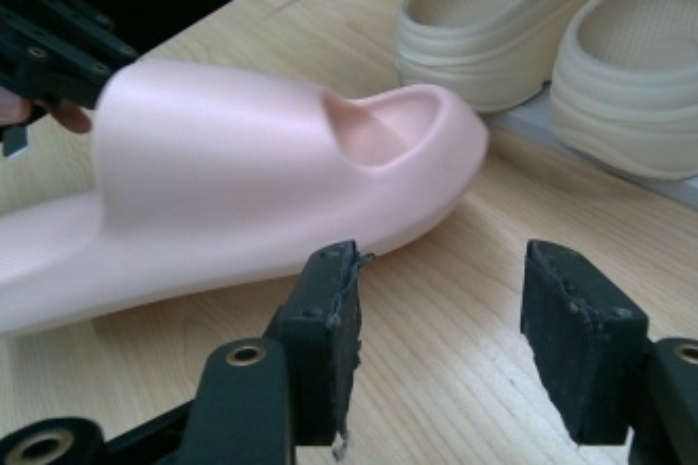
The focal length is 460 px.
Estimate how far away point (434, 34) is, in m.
0.224
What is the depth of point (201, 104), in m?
0.170
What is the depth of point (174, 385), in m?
0.221
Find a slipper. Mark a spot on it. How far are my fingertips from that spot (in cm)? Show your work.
Where the fingertips would meet: at (441, 280), depth ≈ 11.2 cm
Slipper: at (254, 170), depth ≈ 17.3 cm
Ahead = object depth − fingertip depth = 17.3 − 11.2 = 6.1 cm
Right of the fingertips ≈ -6.5 cm
Down from the fingertips ≈ -3.8 cm
Distance = √(ahead² + right² + down²) = √(6.1² + (-6.5)² + (-3.8)²) = 9.7 cm
